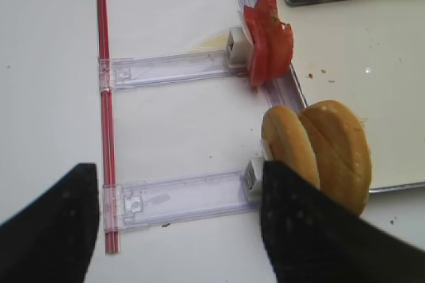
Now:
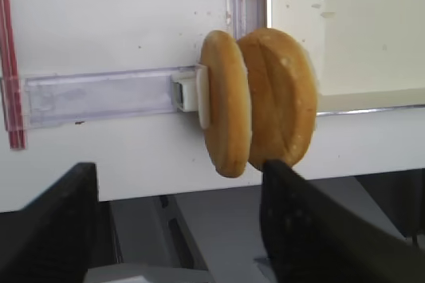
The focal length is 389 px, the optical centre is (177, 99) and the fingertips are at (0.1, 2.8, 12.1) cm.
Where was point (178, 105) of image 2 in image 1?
[249, 192]
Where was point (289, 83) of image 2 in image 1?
[333, 118]
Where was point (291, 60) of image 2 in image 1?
[329, 104]
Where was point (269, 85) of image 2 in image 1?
[321, 136]
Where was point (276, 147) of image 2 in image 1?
[343, 177]
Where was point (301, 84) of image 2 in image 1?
[342, 114]
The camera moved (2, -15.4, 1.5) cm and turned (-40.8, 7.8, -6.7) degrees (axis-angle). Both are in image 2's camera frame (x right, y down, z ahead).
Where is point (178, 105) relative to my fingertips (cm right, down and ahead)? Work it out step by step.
In image 1: (249, 192)
Lens distortion: small
With the camera's turn undone = (249, 192) rotated by (40.8, -7.8, 6.7) degrees = (203, -96)
Disparity in y = -96 - 105 = -201 px
Pixels from centre = -96 - 99 = -195 px
Depth = (focal length * move down - pixels from centre * move ahead) / disparity = (389 * (-15.4) - (-195) * 1.5) / (-201) = (-5990.6 - (-292.5)) / (-201) = -5698.1 / (-201) = 28.3 cm
Right of the camera = (x - centre x) * depth / focal length = (178 - 177) * 28.3 / 389 = 0.1 cm
Down from the camera = (y - centre y) * depth / focal length = (105 - 99) * 28.3 / 389 = 0.4 cm
From the fingertips = (right, down, depth) - fingertips = (0.1, 0.4, 28.3) - (0.1, 2.8, 12.1) = (0.0, -2.4, 16.2) cm
Would closing now pinch that exact spot? no
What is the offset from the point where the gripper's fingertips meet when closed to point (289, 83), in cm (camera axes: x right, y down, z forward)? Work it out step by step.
In image 1: (333, 118)
Lens distortion: small
With the camera's turn undone = (333, 118) rotated by (40.8, -7.8, 6.7) degrees = (316, -175)
Disparity in y = -175 - 83 = -258 px
Pixels from centre = -175 - 99 = -274 px
Depth = (focal length * move down - pixels from centre * move ahead) / disparity = (389 * (-15.4) - (-274) * 1.5) / (-258) = (-5990.6 - (-411)) / (-258) = -5579.6 / (-258) = 21.6 cm
Right of the camera = (x - centre x) * depth / focal length = (289 - 177) * 21.6 / 389 = 6.2 cm
Down from the camera = (y - centre y) * depth / focal length = (83 - 99) * 21.6 / 389 = -0.9 cm
From the fingertips = (right, down, depth) - fingertips = (6.2, -0.9, 21.6) - (0.1, 2.8, 12.1) = (6.1, -3.7, 9.5) cm
Would closing now pinch that exact spot? no
